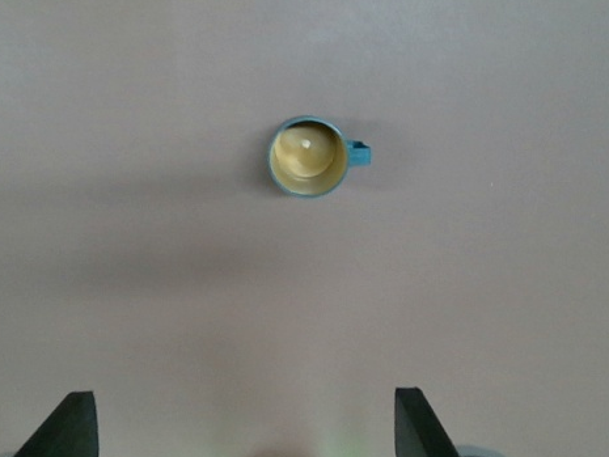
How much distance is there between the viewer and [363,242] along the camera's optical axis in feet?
2.083

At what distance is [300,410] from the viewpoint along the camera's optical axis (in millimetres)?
700

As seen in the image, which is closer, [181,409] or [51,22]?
[51,22]

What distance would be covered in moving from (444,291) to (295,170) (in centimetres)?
24.4

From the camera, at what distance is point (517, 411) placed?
2.302ft

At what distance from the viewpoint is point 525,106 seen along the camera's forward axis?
0.591 meters

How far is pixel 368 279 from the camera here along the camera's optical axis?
0.648 m

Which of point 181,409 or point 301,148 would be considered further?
point 181,409

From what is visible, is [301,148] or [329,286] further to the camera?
[329,286]

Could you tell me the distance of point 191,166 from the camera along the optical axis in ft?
1.988

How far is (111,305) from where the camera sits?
25.77 inches

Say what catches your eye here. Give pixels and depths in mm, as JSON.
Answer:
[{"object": "cup", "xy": [309, 157], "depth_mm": 602}]

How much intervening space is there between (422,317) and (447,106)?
266 millimetres

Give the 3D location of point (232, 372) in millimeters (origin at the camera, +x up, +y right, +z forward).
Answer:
(-194, -97, 683)

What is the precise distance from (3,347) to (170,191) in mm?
326

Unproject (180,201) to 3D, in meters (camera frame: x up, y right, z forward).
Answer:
(0.034, -0.153, 0.618)

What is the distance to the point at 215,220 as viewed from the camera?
625 mm

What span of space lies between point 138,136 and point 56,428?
51.5cm
